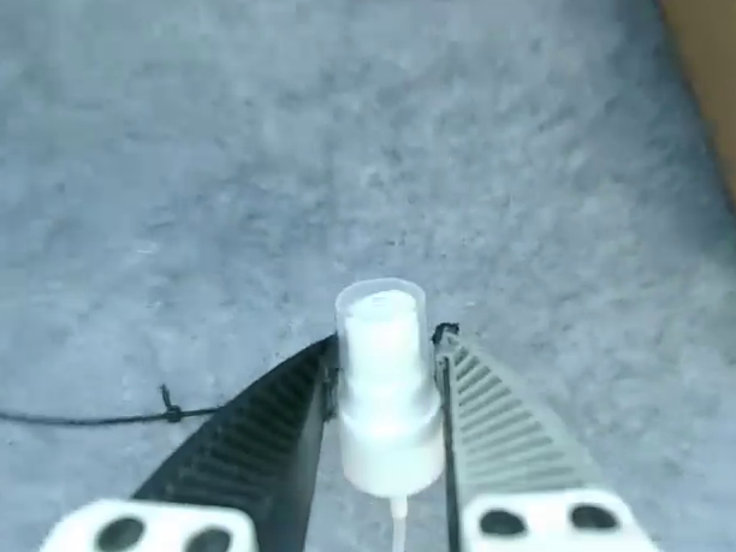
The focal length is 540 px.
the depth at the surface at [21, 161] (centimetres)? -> 16.8 centimeters.
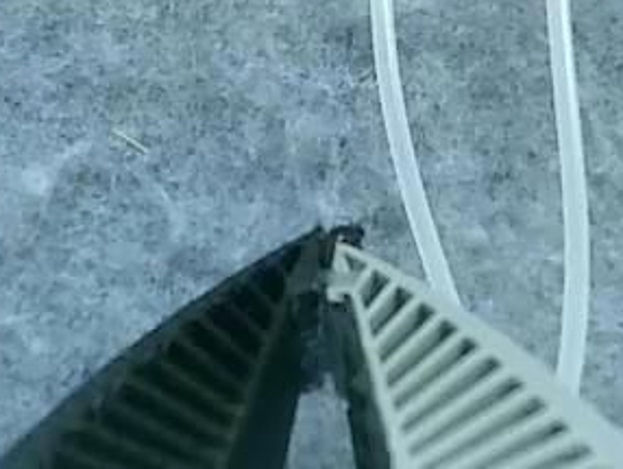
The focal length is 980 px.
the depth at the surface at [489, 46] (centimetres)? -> 13.9 centimeters.
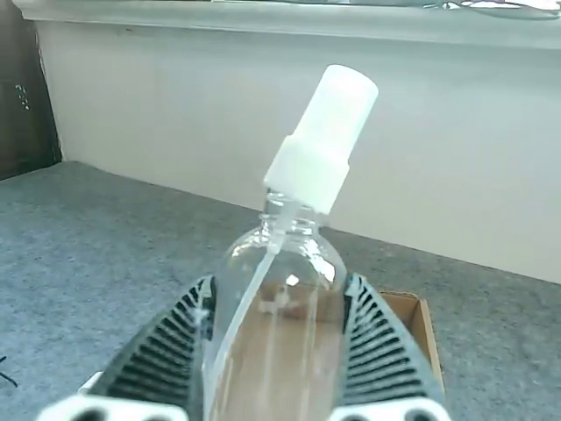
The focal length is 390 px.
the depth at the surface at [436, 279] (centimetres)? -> 44.0 centimeters.
